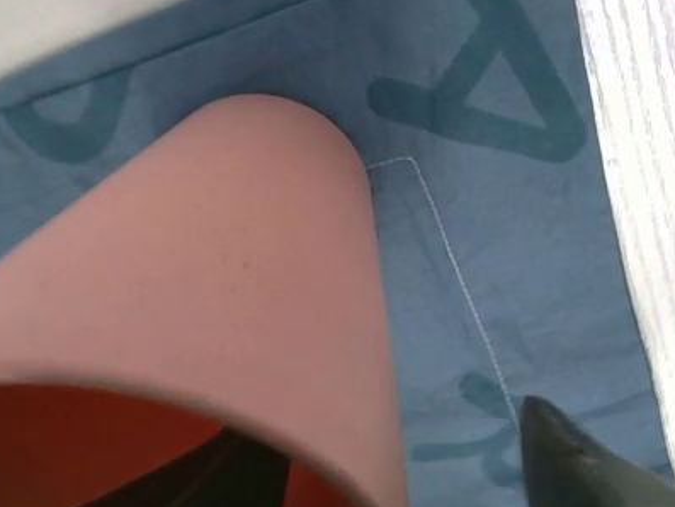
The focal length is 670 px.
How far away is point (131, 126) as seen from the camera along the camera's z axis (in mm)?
195

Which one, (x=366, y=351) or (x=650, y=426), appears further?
(x=650, y=426)

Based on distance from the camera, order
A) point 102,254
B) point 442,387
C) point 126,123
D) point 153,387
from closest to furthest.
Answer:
point 153,387
point 102,254
point 126,123
point 442,387

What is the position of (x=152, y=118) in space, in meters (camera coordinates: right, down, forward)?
(-0.050, -0.036, 0.193)

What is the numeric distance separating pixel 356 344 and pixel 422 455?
0.526 ft

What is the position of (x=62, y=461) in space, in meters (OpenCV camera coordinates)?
(-0.053, 0.041, 0.133)

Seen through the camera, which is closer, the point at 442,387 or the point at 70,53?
the point at 70,53

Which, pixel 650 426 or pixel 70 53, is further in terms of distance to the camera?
pixel 650 426

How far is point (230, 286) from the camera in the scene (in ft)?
0.306

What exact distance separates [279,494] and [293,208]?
0.056m

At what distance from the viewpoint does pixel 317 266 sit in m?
0.112

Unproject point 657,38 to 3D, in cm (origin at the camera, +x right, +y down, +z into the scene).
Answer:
(8.3, -5.6, 16.9)

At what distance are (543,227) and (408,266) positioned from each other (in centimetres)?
4.3

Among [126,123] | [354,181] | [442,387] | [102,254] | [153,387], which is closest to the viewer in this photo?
[153,387]

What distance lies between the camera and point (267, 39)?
180 mm

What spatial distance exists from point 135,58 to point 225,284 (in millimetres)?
114

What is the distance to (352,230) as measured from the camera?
0.463 ft

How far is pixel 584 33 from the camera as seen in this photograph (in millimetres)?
170

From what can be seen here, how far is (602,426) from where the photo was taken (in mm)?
233

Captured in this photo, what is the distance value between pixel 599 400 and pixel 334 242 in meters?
0.149

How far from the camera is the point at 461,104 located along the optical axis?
0.598 ft

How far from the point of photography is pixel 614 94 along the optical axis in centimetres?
17.7

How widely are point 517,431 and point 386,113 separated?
127 millimetres
